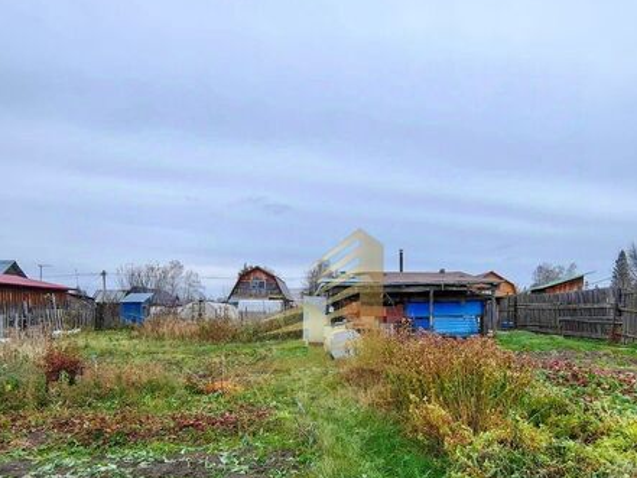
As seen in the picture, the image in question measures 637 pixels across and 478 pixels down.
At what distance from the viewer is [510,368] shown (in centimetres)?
539

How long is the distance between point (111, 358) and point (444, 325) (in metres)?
8.99

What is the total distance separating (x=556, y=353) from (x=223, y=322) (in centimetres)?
1132

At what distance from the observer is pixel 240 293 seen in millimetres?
48023

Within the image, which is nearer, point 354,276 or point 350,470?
point 350,470

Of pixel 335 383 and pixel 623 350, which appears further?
pixel 623 350

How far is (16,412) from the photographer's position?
7119 millimetres

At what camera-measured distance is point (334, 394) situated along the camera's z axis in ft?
24.8

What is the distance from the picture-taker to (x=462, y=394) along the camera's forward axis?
16.4ft

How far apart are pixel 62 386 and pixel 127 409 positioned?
1.41 metres

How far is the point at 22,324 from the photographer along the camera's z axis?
23.5 meters

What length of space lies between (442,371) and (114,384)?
498 centimetres

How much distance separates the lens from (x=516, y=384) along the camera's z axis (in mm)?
5042

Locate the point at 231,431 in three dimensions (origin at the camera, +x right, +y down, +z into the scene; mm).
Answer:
(-885, 1967, 5819)

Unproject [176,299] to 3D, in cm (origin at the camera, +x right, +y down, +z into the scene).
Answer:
(-1049, 451, 4220)

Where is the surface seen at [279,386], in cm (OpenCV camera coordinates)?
(-59, 224, 862)

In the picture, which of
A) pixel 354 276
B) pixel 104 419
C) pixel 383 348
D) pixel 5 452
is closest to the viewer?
pixel 5 452

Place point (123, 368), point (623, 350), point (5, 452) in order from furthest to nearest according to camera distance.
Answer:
point (623, 350), point (123, 368), point (5, 452)

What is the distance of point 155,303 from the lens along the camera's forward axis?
36.8 metres

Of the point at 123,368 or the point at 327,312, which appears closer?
the point at 123,368

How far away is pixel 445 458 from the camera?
4.35m

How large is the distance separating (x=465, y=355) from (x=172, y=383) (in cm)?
488

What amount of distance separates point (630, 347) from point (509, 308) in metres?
10.1
